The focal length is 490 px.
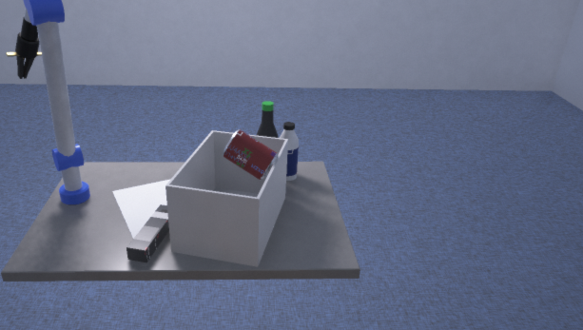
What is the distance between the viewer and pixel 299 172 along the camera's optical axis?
1.44 m

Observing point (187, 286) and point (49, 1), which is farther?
point (187, 286)

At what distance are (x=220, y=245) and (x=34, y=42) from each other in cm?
89.9

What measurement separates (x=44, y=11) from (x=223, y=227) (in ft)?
1.87

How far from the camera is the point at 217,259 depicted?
105.9 centimetres

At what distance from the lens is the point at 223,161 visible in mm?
1290

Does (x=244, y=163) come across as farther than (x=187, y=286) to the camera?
No

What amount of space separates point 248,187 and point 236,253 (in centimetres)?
29.9

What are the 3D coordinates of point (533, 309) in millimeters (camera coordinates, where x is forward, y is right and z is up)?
(2147, 1009, -609)

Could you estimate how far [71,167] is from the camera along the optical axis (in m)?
1.19

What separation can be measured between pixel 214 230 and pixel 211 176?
11.26 inches

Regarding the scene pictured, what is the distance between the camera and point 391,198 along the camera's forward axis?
291.2cm

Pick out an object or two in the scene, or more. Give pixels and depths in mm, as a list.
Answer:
- box (149, 236): 1063 mm
- can (249, 154): 1097 mm

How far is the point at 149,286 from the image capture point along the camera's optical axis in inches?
83.29

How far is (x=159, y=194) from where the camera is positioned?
1287 mm

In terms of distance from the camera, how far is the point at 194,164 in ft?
3.75

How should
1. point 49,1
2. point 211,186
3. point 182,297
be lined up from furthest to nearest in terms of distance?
1. point 182,297
2. point 211,186
3. point 49,1

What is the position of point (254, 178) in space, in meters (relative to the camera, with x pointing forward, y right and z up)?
(1.295, -0.099, -0.036)
